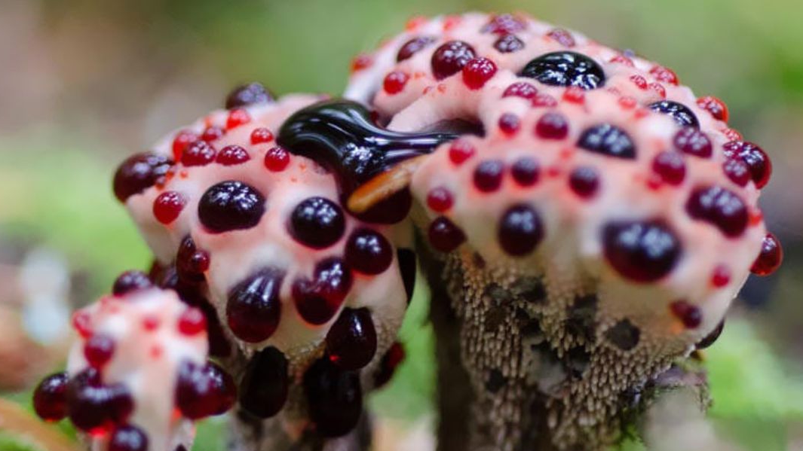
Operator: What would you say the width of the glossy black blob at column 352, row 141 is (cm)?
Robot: 1
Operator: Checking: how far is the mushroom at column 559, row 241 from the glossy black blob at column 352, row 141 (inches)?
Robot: 1
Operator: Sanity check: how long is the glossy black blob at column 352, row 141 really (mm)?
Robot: 17
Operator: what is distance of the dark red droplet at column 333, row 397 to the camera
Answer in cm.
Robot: 14
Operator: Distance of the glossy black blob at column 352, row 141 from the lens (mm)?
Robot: 127
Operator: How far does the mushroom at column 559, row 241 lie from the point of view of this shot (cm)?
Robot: 12
